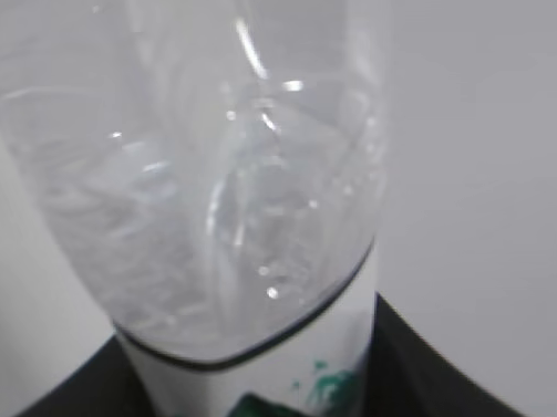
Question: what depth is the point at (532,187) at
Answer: 0.351 m.

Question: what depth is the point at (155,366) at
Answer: 0.092 m.

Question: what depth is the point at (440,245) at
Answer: 0.361 m.

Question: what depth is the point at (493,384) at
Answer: 0.346 m.

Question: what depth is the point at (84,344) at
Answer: 0.272 m.

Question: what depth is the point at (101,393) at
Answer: 0.077 m.

